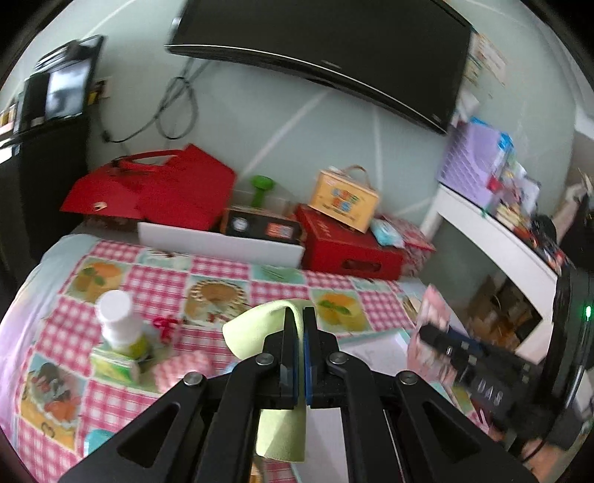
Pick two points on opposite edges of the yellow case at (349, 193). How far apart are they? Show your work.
Actual size ≈ 19.8 cm
Edges: (317, 179), (376, 205)
Apparent size = √((376 − 317)² + (205 − 179)²) = 64 px
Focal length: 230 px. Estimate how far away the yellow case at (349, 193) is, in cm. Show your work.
Depth = focal length × actual size ÷ apparent size = 230 × 19.8 ÷ 64 = 71.2 cm
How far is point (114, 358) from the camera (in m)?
0.188
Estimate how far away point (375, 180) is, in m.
0.797
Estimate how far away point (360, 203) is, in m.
0.661
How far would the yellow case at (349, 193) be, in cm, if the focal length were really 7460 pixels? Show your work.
Depth = focal length × actual size ÷ apparent size = 7460 × 19.8 ÷ 64 = 2307.9 cm
